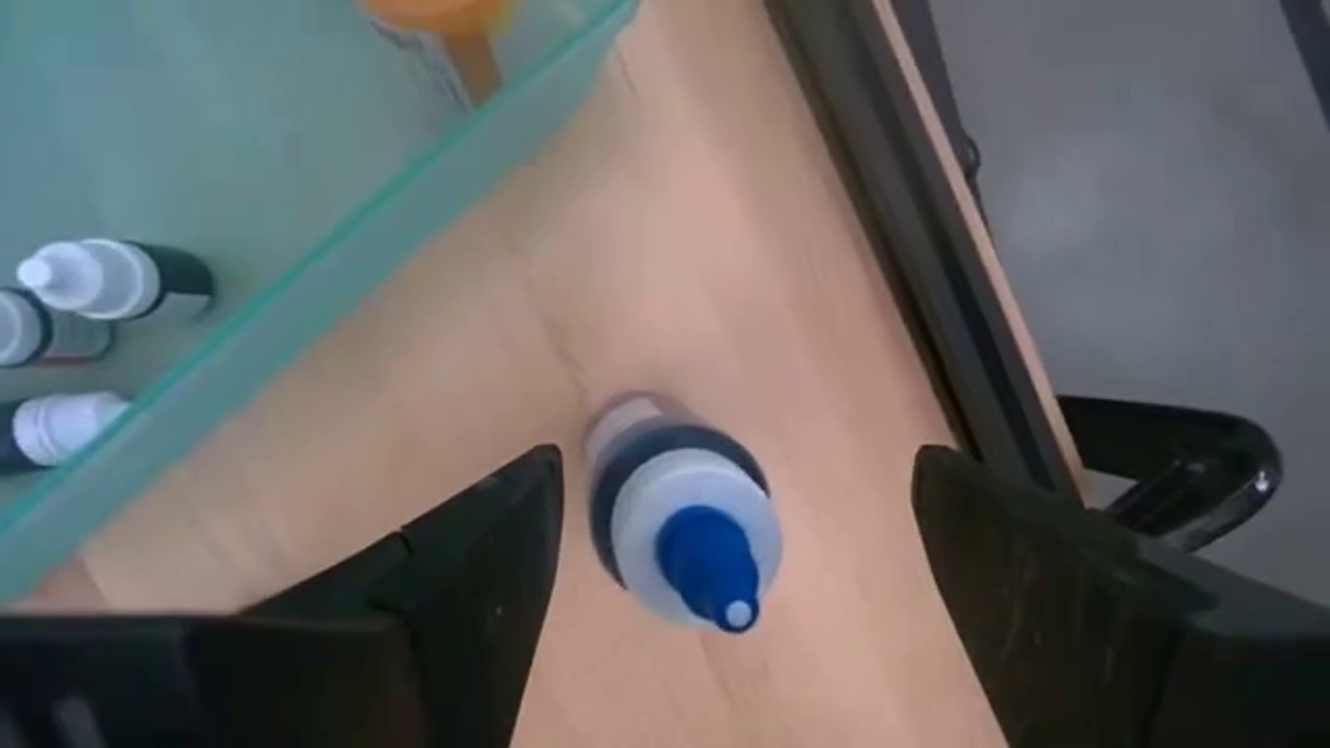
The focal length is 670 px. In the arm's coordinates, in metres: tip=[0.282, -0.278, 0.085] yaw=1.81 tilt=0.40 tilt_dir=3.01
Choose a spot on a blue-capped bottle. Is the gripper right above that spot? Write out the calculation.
Blue-capped bottle: at (686, 535)
Going straight down, the gripper lands at: (726, 486)
Offset right in the image ≈ -0.008 m
Offset up in the image ≈ -0.006 m
Image right, in the arm's axes = (cos(yaw), sin(yaw)) = (cos(1.81), sin(1.81)) = (-0.237, 0.972)
Image up, in the arm's axes = (-sin(yaw), cos(yaw)) = (-0.972, -0.237)
Move = offset right × image right + offset up × image up = -0.008 × (-0.237, 0.972) + (-0.006) × (-0.972, -0.237) = (0.008, -0.006) m
Target = tip + move = (0.282, -0.278) + (0.008, -0.006) = (0.290, -0.284) m
Length of the move = √(0.008² + (-0.006)²) = 0.010 m
Lined up (within 0.02 m)? 0.010 < 0.02, so yes
